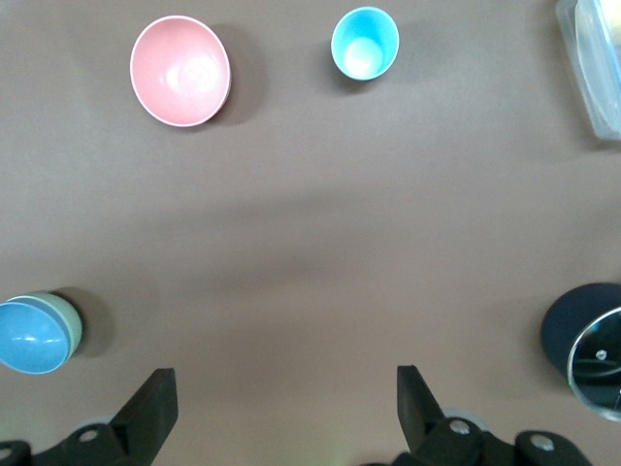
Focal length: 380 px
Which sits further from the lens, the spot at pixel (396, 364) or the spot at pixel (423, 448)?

The spot at pixel (396, 364).

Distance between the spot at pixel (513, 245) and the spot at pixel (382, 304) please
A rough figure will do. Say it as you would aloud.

Twenty-one centimetres.

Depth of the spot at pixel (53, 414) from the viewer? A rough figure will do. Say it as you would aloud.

Seventy-two centimetres.

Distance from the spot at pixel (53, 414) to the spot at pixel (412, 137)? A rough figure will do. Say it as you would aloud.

Eighty-three centimetres.

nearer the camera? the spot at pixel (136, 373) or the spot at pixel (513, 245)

The spot at pixel (513, 245).

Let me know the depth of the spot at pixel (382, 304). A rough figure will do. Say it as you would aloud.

Fifty-nine centimetres.

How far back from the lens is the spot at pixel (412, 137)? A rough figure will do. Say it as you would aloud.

Fifty-two centimetres.

